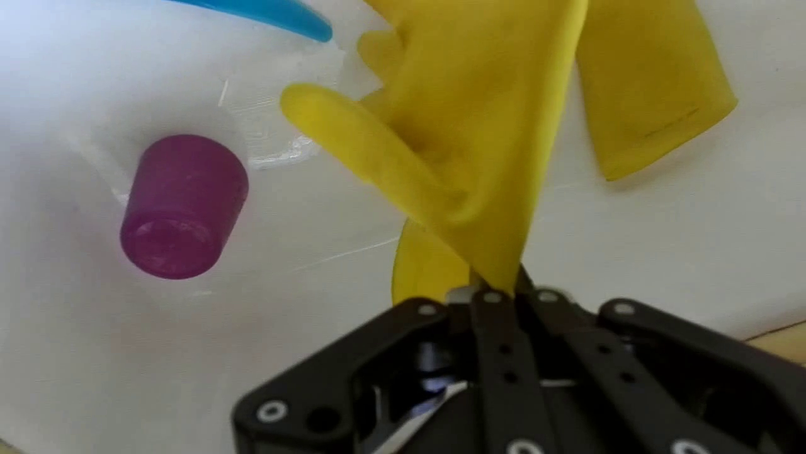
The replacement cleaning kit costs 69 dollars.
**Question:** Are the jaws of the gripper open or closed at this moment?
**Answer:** Closed, gripping an item

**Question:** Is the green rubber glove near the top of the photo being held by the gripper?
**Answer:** The glove held by the gripper is yellow, not green.

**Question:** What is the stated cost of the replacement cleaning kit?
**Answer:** The replacement cleaning kit costs 69 dollars.

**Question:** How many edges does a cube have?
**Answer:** Twelve edges

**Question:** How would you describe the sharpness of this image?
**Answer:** Somewhat soft and slightly blurry

**Question:** Please report the distance between the lens and the purple cup @ 183,208. Measure in cm.
**Answer:** 27.6 cm

